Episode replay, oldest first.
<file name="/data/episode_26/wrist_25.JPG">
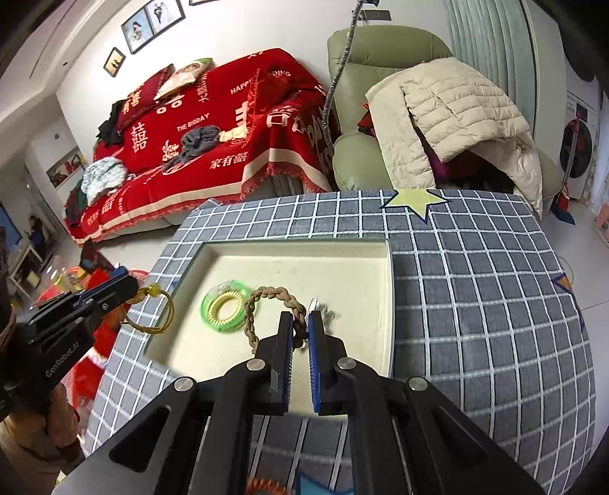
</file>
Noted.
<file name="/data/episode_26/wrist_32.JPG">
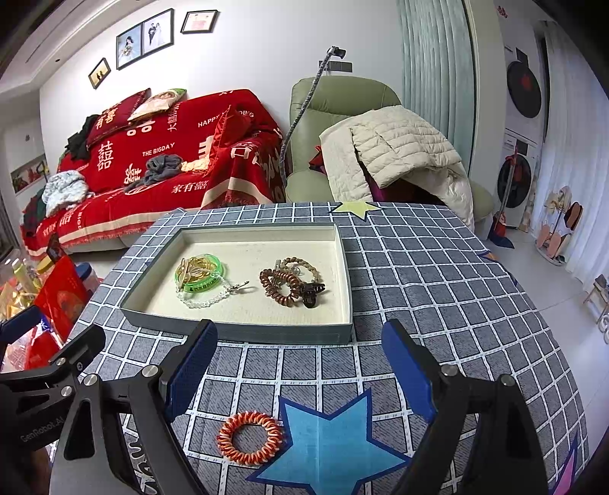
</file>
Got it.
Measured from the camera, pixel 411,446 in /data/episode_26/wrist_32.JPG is 13.7cm away.
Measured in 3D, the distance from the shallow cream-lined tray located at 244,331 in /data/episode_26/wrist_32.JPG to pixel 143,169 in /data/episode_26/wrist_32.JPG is 178.1cm.
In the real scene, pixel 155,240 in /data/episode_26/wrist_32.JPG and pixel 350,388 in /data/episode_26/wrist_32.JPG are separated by 46.7cm, point to point.
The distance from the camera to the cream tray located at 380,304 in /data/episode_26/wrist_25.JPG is 25.7cm.
